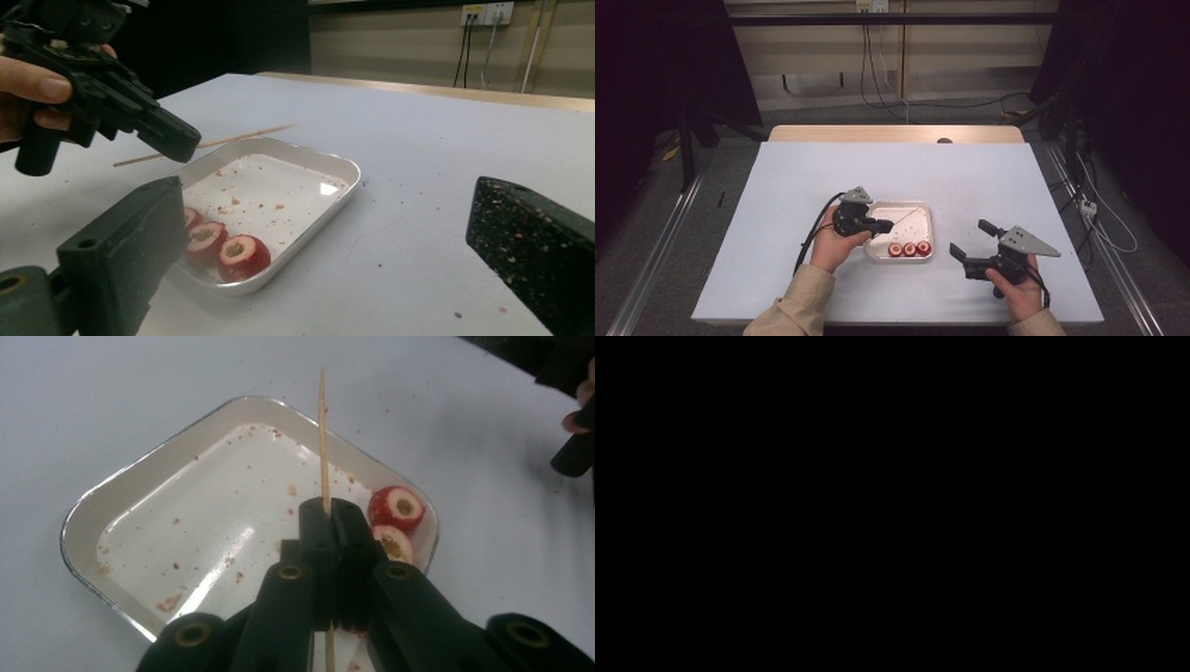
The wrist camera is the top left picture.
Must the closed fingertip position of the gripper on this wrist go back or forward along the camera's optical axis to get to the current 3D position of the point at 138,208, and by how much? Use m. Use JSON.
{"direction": "back", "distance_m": 0.043}

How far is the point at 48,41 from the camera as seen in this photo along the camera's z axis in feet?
0.639

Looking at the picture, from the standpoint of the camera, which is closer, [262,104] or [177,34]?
[262,104]

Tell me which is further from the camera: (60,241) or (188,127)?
(60,241)

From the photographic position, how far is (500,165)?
251mm

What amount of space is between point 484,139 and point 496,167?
0.167 feet

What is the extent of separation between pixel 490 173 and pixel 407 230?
0.326 ft

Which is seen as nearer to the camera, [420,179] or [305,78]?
[420,179]

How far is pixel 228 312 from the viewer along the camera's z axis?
0.549ft

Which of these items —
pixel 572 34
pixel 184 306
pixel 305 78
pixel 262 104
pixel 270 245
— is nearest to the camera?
pixel 184 306

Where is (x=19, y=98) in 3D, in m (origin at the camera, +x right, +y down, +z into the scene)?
(-0.203, -0.050, 0.221)

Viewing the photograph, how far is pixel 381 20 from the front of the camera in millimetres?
1425

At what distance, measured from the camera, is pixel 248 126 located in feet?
1.302

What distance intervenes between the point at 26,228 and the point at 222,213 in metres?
0.177

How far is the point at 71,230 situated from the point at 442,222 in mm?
291

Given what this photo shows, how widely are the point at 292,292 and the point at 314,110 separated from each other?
0.281 meters

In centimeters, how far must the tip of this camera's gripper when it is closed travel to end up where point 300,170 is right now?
16.9

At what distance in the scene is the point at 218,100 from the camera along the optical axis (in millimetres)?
515

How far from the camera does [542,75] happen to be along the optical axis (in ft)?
3.864

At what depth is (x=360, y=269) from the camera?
181 millimetres

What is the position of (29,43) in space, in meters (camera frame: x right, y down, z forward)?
(-0.166, -0.077, 0.189)

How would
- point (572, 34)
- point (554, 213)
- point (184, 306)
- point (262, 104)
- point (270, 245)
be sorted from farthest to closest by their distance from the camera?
point (572, 34) > point (262, 104) > point (270, 245) > point (184, 306) > point (554, 213)

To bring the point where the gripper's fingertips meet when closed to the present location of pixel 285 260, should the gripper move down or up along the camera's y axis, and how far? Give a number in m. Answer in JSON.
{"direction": "down", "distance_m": 0.048}

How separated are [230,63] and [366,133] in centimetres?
104.5

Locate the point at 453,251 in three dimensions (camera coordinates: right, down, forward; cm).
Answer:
(9.5, 5.1, 18.3)

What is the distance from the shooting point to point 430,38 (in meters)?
1.338

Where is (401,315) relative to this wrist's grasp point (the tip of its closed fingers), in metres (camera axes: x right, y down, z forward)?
(0.044, 0.068, 0.041)
